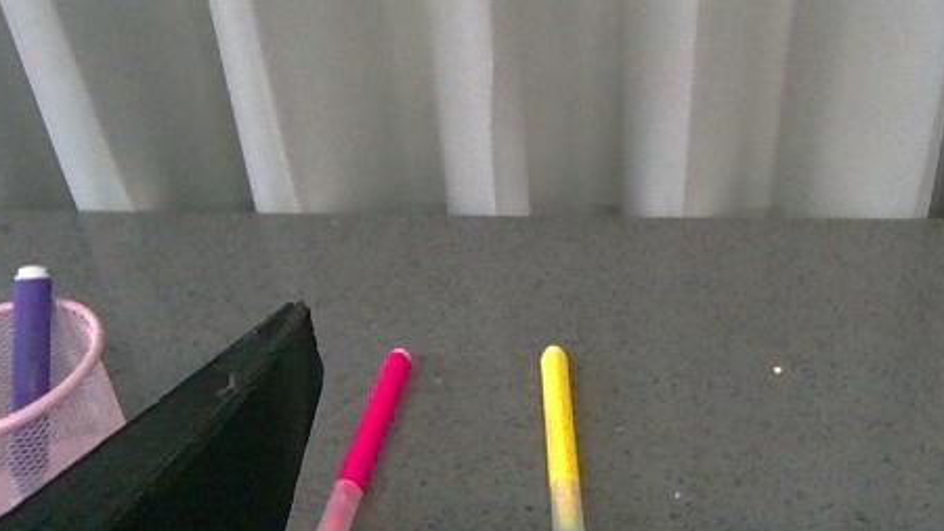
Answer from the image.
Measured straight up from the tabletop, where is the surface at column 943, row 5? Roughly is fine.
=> 174 mm.
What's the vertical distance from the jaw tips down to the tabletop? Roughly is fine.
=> 282 mm.
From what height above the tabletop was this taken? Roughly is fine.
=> 348 mm.
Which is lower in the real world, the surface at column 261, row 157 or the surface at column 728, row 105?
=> The surface at column 261, row 157.
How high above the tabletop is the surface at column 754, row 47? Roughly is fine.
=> 131 mm.
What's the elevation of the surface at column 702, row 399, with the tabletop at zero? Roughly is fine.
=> 0 mm.
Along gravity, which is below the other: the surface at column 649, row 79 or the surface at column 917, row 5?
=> The surface at column 649, row 79.
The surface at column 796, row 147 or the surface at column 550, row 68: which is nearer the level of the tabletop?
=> The surface at column 796, row 147.
